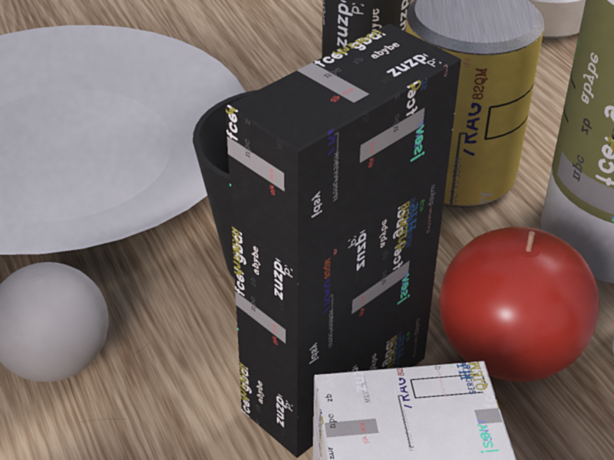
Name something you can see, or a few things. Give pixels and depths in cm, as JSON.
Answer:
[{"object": "ball", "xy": [51, 322], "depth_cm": 46.3}]

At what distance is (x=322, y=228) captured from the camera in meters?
0.387

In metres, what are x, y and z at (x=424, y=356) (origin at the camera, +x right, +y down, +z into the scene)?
(0.058, 0.063, 0.511)

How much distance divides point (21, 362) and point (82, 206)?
0.146 metres

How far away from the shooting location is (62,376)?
481mm

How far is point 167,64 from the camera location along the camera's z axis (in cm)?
68.7

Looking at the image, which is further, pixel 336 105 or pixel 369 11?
pixel 369 11

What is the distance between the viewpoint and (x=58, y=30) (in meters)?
0.707

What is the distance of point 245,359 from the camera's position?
45.7 centimetres

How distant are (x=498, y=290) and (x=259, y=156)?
5.76 inches

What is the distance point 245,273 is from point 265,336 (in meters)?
0.031

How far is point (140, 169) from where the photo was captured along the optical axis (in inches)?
24.45

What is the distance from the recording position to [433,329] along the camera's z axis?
0.528 meters

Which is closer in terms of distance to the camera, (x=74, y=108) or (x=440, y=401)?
(x=440, y=401)

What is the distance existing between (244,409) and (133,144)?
22.3 centimetres

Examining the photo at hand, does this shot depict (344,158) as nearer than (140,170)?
Yes

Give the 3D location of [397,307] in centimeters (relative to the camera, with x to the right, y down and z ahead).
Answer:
(4.1, 3.5, 46.4)

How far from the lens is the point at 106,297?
0.543 m
